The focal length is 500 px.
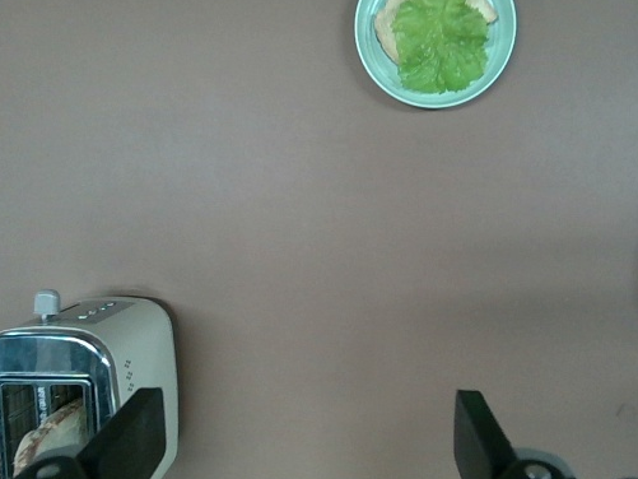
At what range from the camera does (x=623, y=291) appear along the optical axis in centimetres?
63.3

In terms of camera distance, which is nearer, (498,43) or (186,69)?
(498,43)

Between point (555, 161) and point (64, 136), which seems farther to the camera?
point (64, 136)

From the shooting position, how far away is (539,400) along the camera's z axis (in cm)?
65.4

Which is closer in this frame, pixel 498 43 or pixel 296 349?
pixel 498 43

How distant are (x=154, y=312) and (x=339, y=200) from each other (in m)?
0.280

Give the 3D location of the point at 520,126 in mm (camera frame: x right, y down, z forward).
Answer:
(261, -146, 626)

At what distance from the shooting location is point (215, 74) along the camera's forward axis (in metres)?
0.652

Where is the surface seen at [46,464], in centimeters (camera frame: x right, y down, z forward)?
(-5.9, 4.9, 10.9)

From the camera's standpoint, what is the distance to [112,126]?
26.33 inches

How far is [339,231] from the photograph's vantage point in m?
0.655

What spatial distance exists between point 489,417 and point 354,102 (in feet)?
1.830

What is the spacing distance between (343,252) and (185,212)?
0.219 metres

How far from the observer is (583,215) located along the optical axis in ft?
2.064

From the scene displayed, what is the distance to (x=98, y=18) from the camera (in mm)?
658

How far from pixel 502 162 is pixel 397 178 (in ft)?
0.451

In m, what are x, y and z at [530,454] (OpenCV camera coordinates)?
(0.288, 0.292, 0.659)

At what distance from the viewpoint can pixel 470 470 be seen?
13.0 centimetres

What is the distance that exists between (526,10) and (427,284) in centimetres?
37.5

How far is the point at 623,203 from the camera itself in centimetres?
62.4

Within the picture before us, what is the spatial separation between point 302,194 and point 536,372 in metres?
0.395
